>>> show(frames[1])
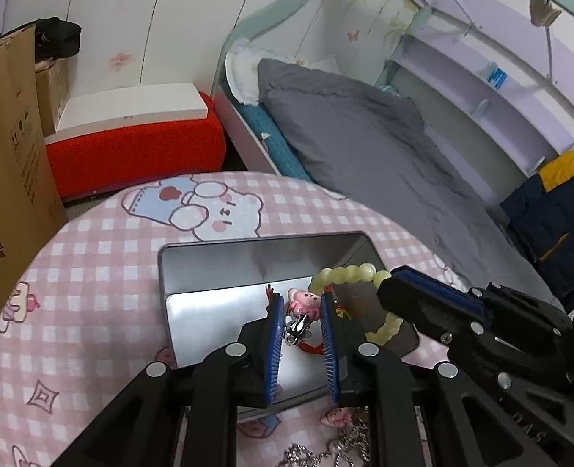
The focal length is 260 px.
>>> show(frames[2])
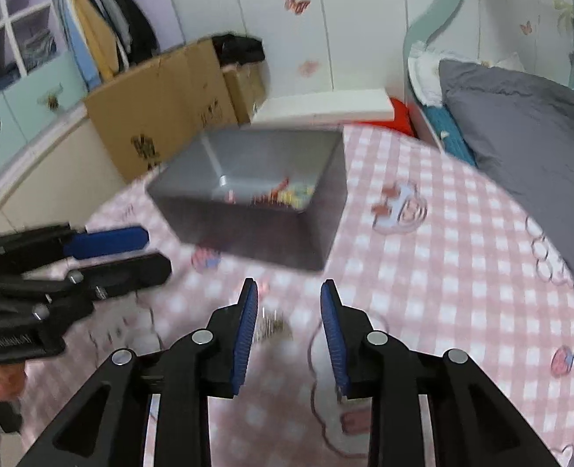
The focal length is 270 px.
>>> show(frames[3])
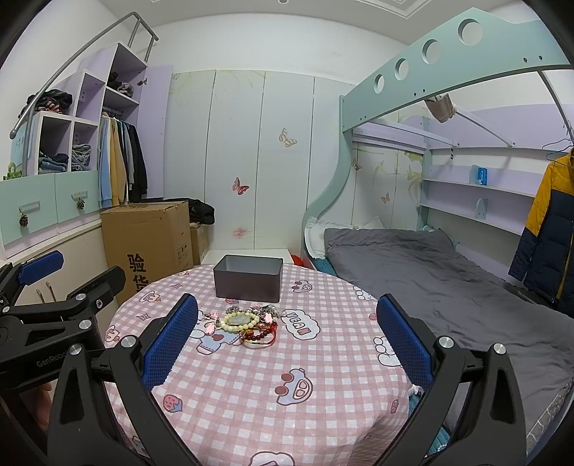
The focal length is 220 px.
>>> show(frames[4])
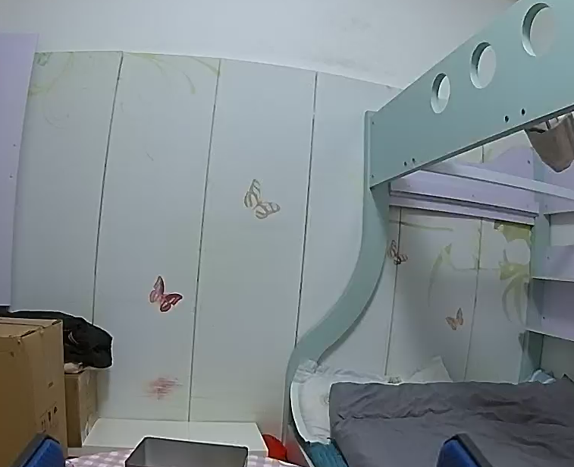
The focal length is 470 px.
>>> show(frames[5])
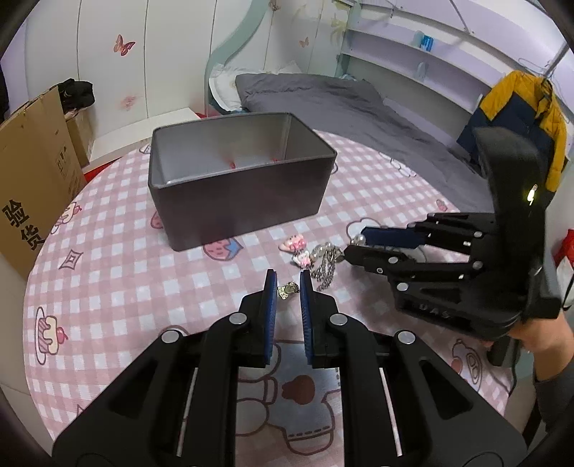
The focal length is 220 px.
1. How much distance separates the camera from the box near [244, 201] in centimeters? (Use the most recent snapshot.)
15.8 cm
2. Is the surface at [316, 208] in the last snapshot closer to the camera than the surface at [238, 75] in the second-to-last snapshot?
yes
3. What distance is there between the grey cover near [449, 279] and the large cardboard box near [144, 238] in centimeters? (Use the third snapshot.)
153.8 cm
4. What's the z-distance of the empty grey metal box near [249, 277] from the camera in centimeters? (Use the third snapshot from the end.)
44.0 cm
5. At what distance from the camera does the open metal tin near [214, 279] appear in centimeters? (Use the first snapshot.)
17.4 cm
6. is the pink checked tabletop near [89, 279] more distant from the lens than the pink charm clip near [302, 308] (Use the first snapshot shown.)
yes
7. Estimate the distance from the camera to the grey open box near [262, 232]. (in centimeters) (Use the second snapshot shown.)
17.6 cm
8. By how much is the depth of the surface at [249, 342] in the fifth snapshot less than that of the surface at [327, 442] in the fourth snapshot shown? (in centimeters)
135.7 cm
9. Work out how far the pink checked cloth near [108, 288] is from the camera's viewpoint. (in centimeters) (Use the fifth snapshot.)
12.6 cm
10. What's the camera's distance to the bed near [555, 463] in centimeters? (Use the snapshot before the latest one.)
104.6 cm
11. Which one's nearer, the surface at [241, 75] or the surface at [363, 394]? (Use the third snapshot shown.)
the surface at [363, 394]
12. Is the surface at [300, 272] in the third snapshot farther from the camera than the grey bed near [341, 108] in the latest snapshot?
no
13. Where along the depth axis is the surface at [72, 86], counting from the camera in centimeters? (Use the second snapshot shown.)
71.2 cm
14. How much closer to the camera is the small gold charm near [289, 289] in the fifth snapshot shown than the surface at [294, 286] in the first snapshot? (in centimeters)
6.6 cm
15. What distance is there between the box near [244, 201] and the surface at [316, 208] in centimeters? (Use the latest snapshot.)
7.7 cm
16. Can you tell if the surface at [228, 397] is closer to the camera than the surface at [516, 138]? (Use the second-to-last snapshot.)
yes
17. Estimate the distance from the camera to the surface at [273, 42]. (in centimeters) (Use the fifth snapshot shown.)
112.1 cm
